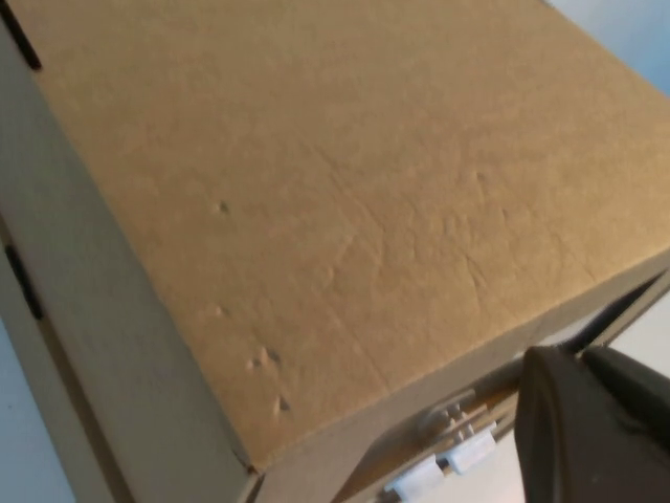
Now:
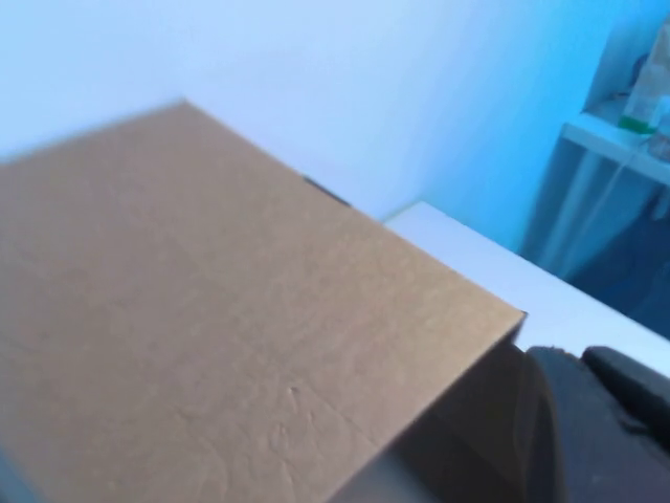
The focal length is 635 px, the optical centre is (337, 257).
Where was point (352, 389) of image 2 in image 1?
[560, 201]
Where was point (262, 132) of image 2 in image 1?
out of view
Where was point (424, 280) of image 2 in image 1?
[654, 110]
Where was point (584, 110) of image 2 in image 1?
out of view
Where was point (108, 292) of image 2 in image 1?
out of view
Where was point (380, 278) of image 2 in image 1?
[596, 90]
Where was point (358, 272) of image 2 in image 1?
[567, 76]
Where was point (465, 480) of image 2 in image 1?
hidden
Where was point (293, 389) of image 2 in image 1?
[479, 175]
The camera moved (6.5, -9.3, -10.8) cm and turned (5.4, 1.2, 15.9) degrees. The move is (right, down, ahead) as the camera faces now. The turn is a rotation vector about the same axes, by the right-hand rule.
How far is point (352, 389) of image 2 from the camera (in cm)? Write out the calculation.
Same point in image 1: (560, 201)
Lens distortion: small
Corrected for the turn = (560, 201) rotated by (-5.4, -1.2, -15.9) degrees = (528, 204)
Shift in y = 204 − 389 = -185 px
Pixels from centre = 204 − 257 = -53 px
Depth = (focal length × move down − pixels from centre × move ahead) / shift = (635 × (-9.3) − (-53) × (-10.8)) / (-185) = (-5905.5 − 572.4) / (-185) = -6477.9 / (-185) = 35.0 cm
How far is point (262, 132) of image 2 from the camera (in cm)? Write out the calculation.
Same point in image 1: out of view, so can't triangulate
Estimated depth ≈ 67.1 cm
